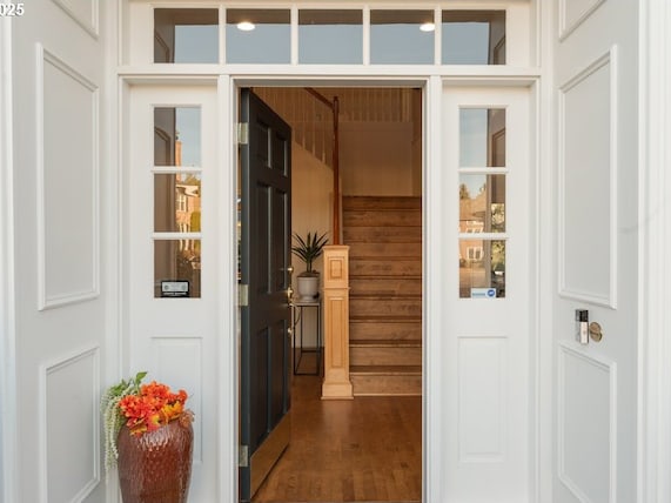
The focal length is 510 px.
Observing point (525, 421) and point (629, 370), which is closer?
point (629, 370)

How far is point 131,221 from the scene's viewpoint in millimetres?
2555

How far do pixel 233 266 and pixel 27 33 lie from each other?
1244 millimetres

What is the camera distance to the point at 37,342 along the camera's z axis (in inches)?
74.2

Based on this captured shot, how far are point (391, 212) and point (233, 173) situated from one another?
412cm

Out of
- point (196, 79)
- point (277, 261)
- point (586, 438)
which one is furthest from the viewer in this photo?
point (277, 261)

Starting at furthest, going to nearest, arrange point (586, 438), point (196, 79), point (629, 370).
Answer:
point (196, 79) > point (586, 438) > point (629, 370)

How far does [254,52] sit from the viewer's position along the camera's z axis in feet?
8.26

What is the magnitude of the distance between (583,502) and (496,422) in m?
0.53

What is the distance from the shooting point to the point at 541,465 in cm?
246

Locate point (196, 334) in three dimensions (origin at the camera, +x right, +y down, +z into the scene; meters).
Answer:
(-0.69, 0.41, 2.57)

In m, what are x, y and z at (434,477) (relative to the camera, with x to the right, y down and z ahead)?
(0.48, 1.09, 2.47)

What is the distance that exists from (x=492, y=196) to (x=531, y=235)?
271 mm

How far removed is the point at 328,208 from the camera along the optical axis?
6823 mm

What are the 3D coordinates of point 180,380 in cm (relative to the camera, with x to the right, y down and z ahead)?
(-77, 64, 257)

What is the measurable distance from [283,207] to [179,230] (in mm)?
983

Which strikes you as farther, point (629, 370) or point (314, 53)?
point (314, 53)

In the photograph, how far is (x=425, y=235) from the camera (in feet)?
8.29

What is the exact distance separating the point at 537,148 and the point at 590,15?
0.62 meters

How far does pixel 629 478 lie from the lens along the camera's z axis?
1764 millimetres

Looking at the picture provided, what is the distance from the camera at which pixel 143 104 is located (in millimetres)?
2562

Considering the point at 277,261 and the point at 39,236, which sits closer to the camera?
the point at 39,236

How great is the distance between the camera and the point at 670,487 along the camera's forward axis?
1630 millimetres
